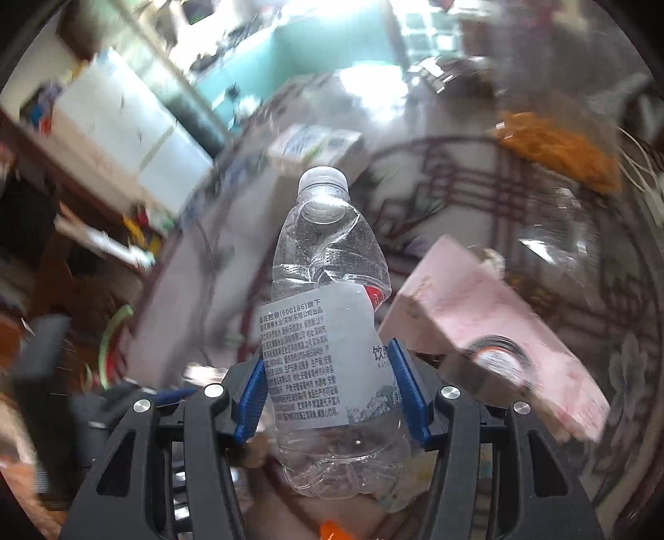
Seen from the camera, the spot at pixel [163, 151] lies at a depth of 1.236 metres.
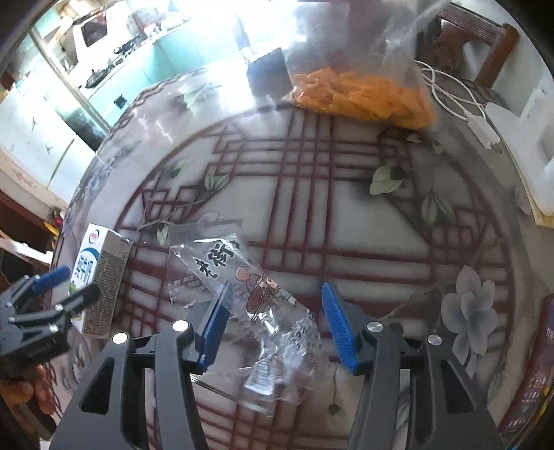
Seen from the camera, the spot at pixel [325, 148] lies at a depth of 0.186 metres.
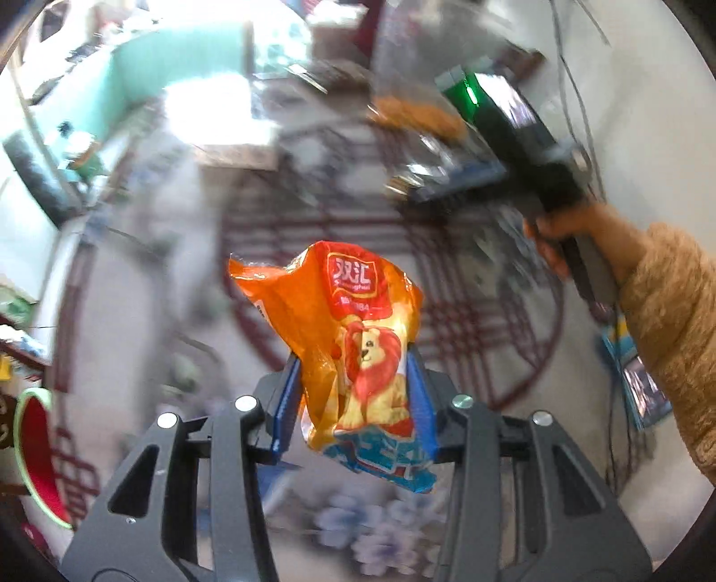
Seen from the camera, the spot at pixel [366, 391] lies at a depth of 0.102 metres.
